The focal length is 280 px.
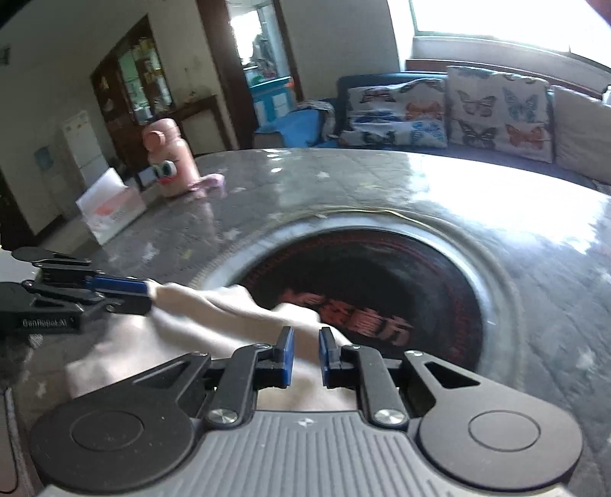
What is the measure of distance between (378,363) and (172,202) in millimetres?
518

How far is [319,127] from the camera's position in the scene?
1.532m

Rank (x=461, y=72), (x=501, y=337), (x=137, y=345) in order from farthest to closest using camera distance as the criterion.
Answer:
(x=461, y=72), (x=137, y=345), (x=501, y=337)

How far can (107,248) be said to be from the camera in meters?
0.423

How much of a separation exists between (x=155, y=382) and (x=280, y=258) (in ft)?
0.772

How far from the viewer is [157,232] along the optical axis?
0.411 metres

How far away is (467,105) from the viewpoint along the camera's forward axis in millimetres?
1180

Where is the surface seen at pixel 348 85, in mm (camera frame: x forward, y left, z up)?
(1572, -280, 1182)

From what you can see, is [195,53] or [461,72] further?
[195,53]

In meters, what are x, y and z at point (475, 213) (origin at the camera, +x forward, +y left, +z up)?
(0.283, -0.198, 0.062)

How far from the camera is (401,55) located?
1.422 m

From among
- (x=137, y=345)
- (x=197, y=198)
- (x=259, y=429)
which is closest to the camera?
(x=259, y=429)

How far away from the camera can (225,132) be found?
2.540 metres

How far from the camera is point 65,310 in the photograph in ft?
0.447

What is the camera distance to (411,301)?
0.221 metres

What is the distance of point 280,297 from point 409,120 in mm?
1503

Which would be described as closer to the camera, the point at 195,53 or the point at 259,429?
the point at 259,429

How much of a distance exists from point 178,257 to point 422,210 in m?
0.306

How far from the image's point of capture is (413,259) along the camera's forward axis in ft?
0.838

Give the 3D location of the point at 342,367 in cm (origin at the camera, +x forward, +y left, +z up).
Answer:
(9.0, -1.2, -3.4)

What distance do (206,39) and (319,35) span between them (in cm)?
116.1

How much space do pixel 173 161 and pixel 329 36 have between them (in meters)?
1.778

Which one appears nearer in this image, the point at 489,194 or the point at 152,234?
the point at 489,194
